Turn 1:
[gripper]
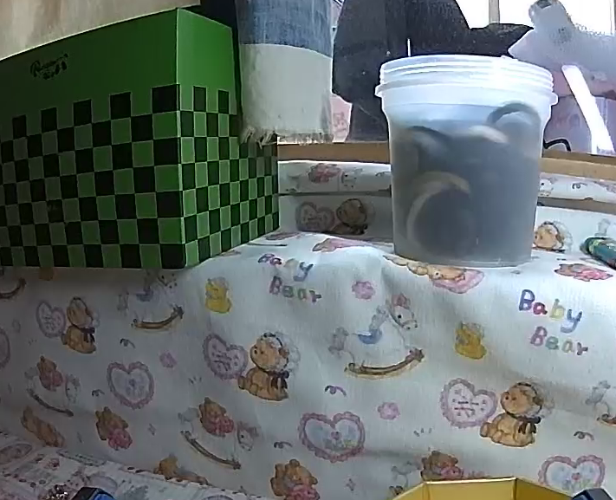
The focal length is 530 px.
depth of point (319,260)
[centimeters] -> roughly 26.9 cm
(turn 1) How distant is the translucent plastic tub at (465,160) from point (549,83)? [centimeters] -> roughly 6.5 cm
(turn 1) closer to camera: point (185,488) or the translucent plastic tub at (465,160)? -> the translucent plastic tub at (465,160)
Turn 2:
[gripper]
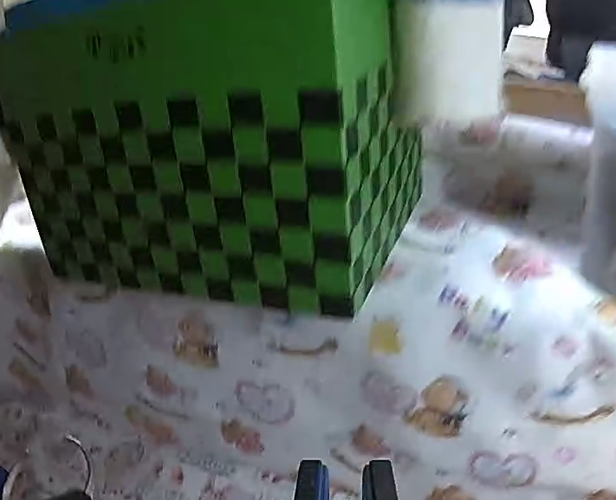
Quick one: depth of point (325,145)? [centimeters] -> roughly 17.7 cm
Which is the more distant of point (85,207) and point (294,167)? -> point (85,207)
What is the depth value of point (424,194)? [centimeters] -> roughly 31.3 cm
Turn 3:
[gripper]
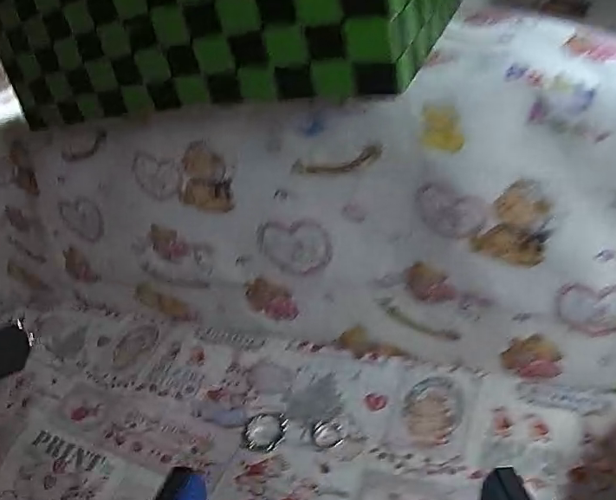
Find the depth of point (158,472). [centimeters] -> roughly 22.2 cm
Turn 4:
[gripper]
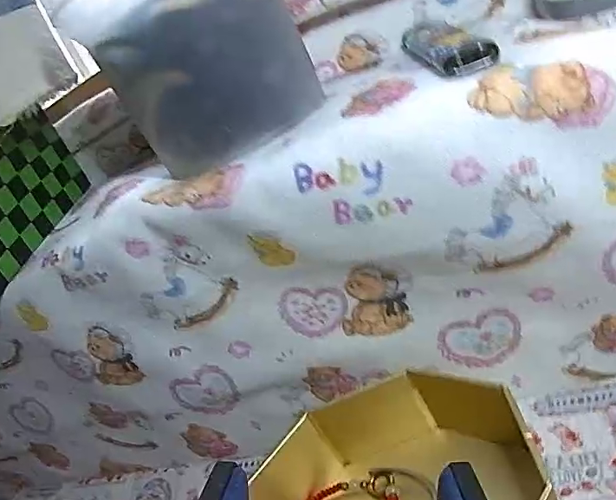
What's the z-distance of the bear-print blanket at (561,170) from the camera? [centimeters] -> roughly 16.4 cm
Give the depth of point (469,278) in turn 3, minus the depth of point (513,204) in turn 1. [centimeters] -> -4.2 cm
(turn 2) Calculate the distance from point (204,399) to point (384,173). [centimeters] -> roughly 17.1 cm
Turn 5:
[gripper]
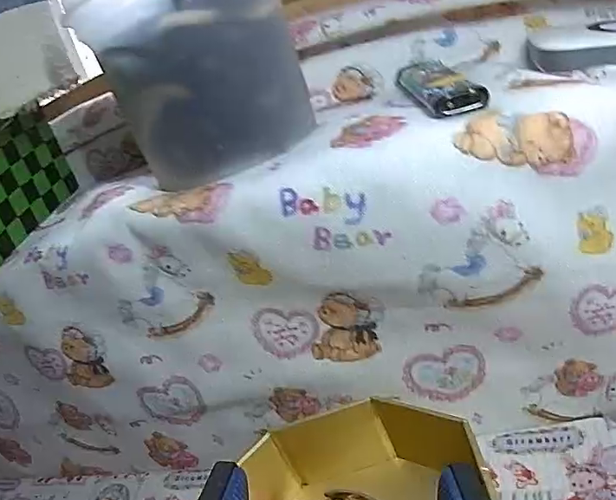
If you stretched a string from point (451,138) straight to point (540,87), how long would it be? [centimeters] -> roughly 4.2 cm
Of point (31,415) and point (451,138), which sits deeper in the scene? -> point (31,415)
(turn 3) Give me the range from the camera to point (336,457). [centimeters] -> roughly 21.6 cm
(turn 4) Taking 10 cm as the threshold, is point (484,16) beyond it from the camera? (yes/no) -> yes
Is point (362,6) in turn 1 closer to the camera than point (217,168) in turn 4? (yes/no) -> no
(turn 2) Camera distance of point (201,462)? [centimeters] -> roughly 32.0 cm
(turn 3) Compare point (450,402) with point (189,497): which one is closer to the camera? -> point (189,497)
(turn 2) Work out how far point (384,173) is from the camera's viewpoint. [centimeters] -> roughly 22.5 cm
